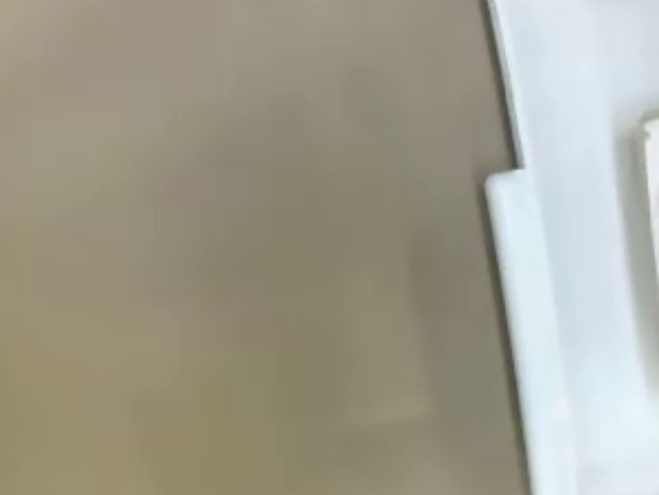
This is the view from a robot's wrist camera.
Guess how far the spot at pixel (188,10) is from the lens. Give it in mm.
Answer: Around 305 millimetres.
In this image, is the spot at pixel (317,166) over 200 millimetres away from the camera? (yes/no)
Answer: Yes.
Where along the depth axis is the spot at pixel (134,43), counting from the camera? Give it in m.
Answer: Looks like 0.306 metres.
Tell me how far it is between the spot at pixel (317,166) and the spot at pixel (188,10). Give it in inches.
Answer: It comes to 3.2 inches.
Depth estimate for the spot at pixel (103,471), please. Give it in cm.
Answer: Estimated at 33.5 centimetres.
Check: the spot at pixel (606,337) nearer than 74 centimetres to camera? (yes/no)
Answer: Yes.
